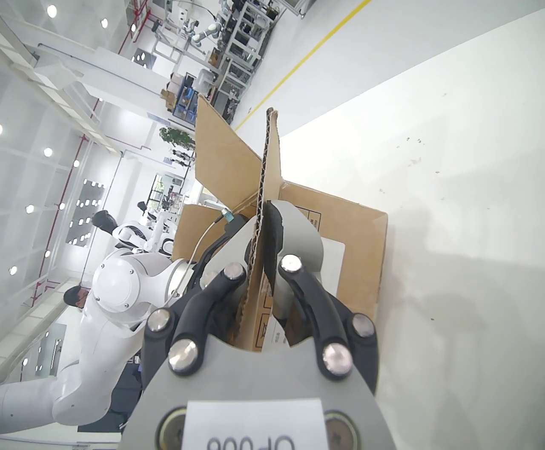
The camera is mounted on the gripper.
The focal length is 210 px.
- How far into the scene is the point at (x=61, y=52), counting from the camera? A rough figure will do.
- 184in
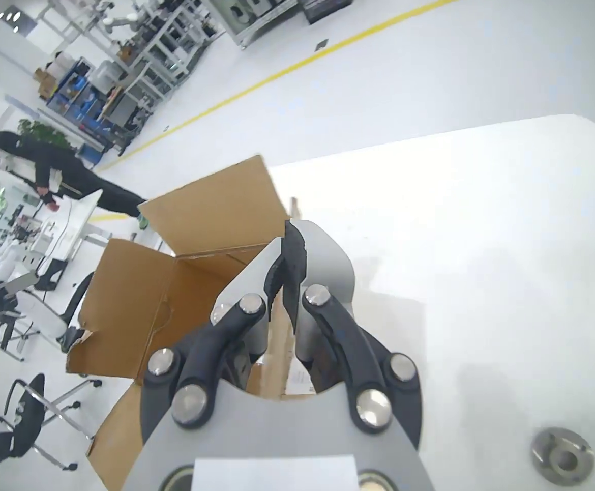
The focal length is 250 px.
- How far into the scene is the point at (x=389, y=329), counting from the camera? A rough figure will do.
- 15in
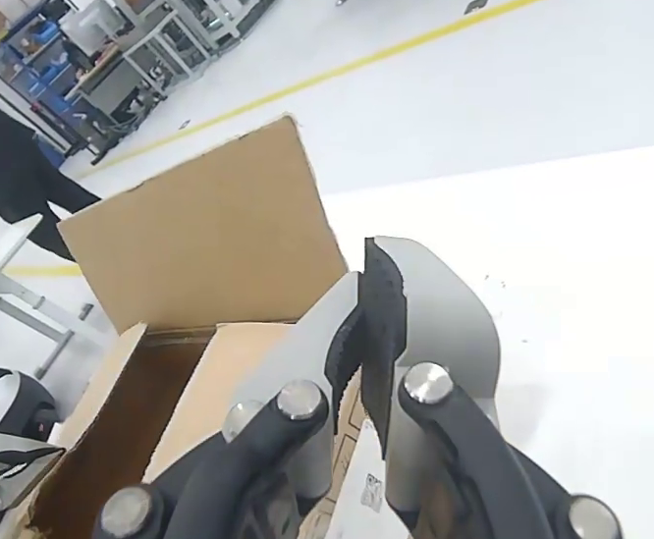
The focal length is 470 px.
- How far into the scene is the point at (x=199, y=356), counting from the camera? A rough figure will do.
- 16in
